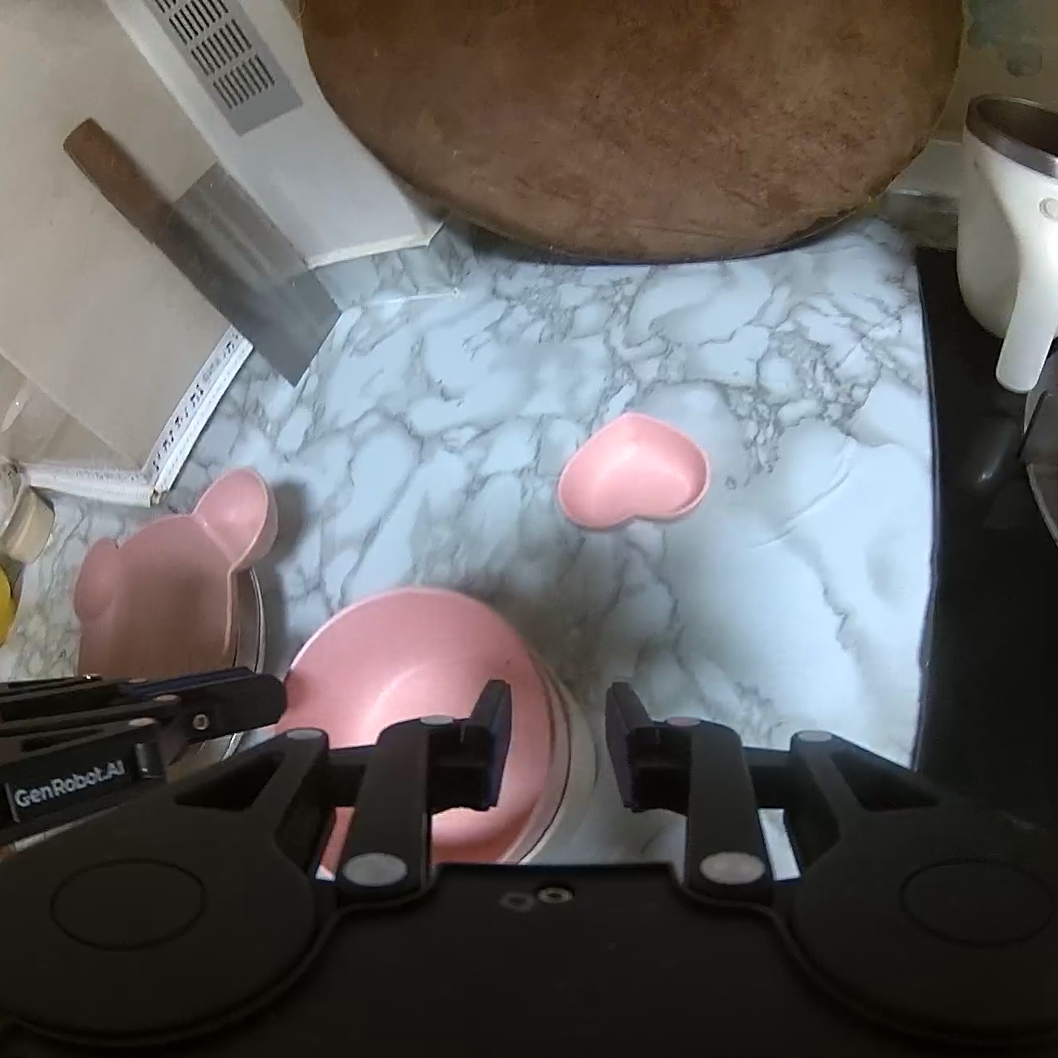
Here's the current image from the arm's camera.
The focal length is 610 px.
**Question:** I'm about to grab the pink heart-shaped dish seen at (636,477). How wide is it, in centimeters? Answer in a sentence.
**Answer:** The pink heart-shaped dish seen at (636,477) has a width of 7.7 centimeters.

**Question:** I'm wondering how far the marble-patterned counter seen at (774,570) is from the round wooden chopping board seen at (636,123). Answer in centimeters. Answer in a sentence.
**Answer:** distance from the round wooden chopping board seen at (636,123) to the marble-patterned counter seen at (774,570) is roughly 27.1 centimeters

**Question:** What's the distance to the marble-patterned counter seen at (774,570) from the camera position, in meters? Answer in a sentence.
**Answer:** Measured from the camera, the marble-patterned counter seen at (774,570) is 0.277 meters away.

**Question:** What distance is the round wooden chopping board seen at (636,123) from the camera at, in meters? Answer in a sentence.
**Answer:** The z-distance from the camera to the round wooden chopping board seen at (636,123) is 0.293 meters.

